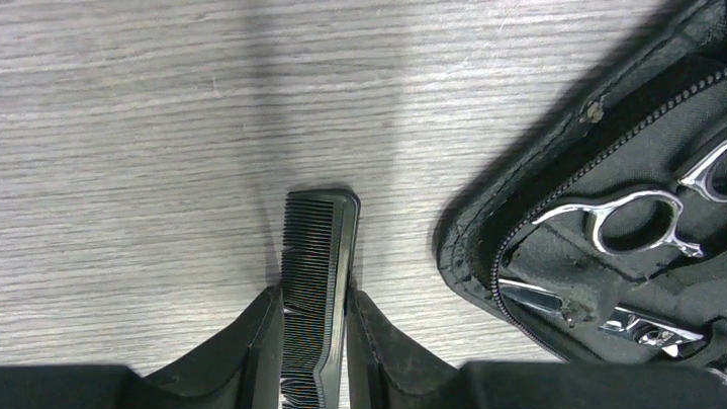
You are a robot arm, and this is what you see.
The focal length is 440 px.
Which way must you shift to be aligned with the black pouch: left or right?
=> Right
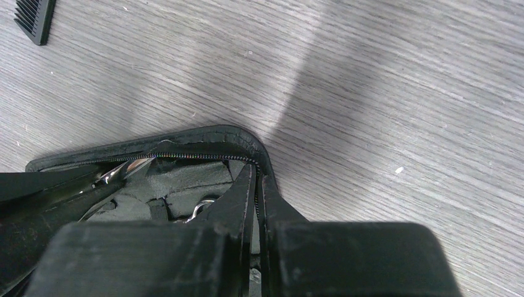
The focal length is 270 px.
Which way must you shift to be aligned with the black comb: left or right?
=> Left
